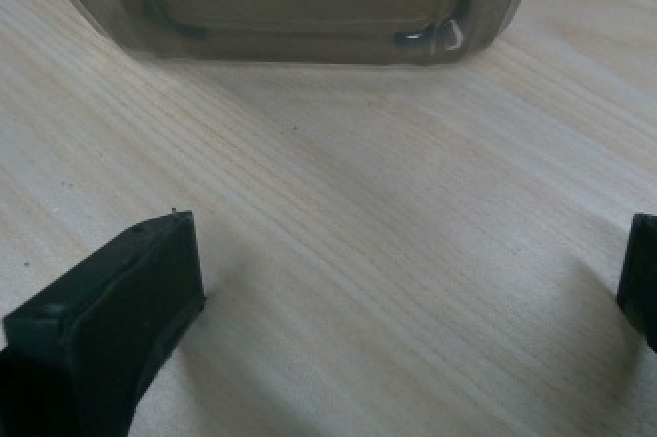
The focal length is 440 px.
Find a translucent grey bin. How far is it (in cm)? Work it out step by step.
Pixel: (332, 10)
Edge pixels: (82, 10), (514, 10)
Apparent span = 514 - 82 = 432 px
Actual span ≈ 13.9 cm
Distance from the camera = focal length * actual span / apparent span = 440 * 13.9 / 432 = 14.2 cm
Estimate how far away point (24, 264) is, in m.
0.103
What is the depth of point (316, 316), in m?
0.097
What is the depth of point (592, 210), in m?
0.109
